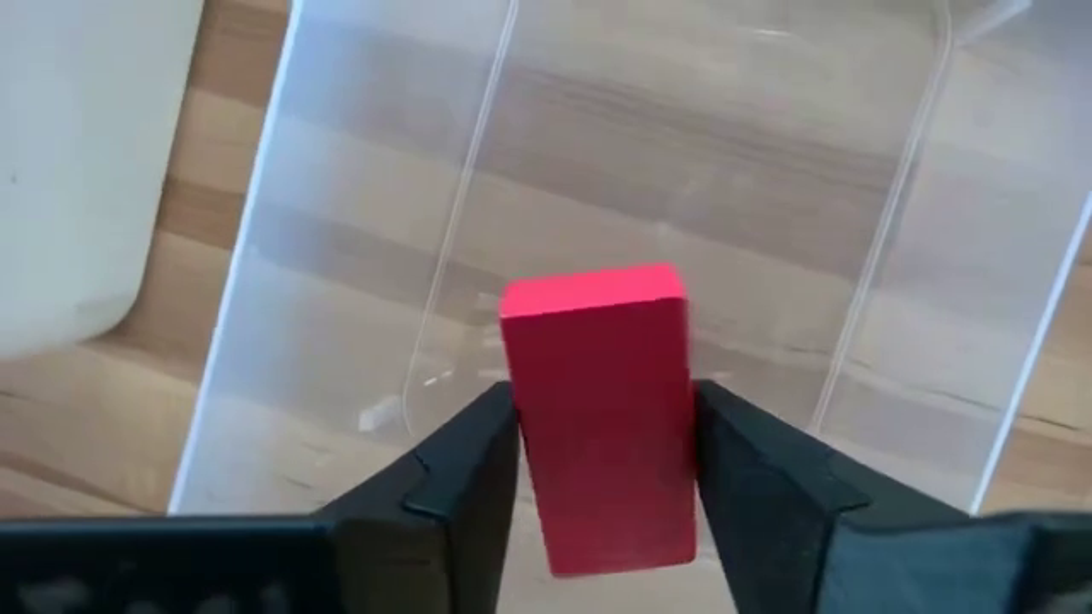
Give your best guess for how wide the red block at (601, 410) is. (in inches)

1.1

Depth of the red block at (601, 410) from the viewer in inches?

3.6

